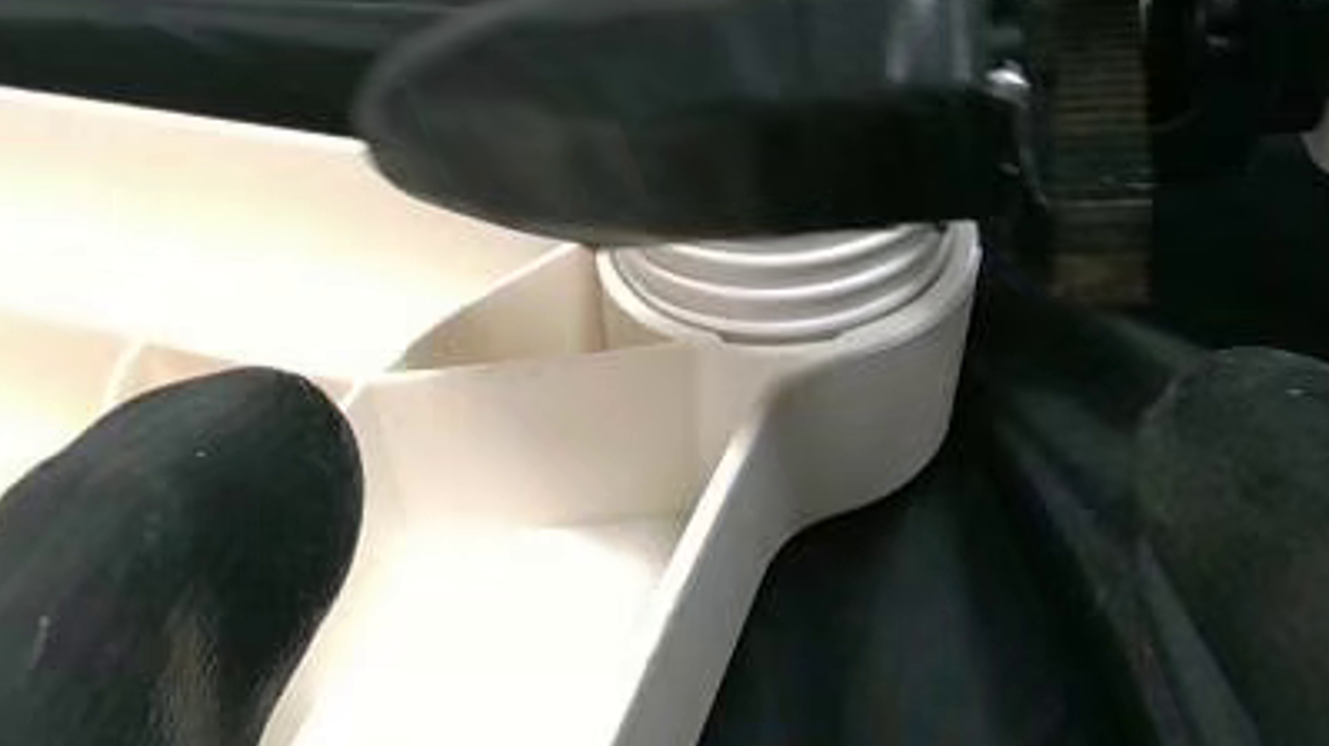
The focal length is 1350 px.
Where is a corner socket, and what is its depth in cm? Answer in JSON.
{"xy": [804, 331], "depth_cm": 17.8}
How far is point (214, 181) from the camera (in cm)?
23.6
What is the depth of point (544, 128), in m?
0.138
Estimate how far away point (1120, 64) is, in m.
0.119
